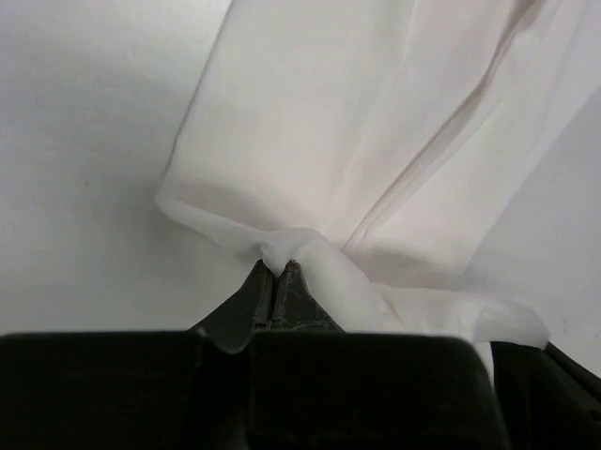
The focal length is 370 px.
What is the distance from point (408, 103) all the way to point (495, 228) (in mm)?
154

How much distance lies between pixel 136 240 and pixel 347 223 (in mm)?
148

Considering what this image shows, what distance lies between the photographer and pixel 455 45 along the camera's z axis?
0.777 ft

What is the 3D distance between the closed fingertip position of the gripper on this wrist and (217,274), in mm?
128

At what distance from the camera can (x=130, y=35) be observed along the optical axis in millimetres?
186

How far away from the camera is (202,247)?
0.831ft

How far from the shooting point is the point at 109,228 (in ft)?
0.751

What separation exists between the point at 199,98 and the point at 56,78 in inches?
2.80

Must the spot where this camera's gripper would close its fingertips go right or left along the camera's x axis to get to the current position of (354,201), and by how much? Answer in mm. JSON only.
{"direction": "right", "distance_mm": 50}

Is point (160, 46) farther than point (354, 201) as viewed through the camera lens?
No

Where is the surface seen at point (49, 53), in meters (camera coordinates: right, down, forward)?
(-0.121, -0.087, 0.180)

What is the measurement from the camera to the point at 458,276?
0.339m

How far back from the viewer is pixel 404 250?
11.98 inches

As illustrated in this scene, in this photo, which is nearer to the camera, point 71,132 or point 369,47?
point 71,132

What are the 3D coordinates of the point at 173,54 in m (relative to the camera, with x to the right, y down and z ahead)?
(-0.064, -0.093, 0.195)

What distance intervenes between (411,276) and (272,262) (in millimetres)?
212

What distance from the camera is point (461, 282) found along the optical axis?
0.347m

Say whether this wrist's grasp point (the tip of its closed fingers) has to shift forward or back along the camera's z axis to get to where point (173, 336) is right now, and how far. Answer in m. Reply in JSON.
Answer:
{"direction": "back", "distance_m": 0.114}

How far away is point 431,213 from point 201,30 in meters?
0.211

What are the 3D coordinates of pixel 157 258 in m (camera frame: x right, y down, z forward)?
(-0.092, 0.020, 0.247)

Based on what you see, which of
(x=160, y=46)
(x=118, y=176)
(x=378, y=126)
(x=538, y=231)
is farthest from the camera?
(x=538, y=231)

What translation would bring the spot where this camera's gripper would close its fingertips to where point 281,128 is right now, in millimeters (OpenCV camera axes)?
(-2, -79, 81)

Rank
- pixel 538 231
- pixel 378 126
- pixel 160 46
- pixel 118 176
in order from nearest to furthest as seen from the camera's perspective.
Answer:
pixel 160 46 → pixel 118 176 → pixel 378 126 → pixel 538 231

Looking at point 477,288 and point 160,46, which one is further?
point 477,288

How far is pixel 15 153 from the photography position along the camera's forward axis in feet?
0.644

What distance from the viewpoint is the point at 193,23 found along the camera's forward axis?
0.191 m

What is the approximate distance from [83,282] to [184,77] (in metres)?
0.148
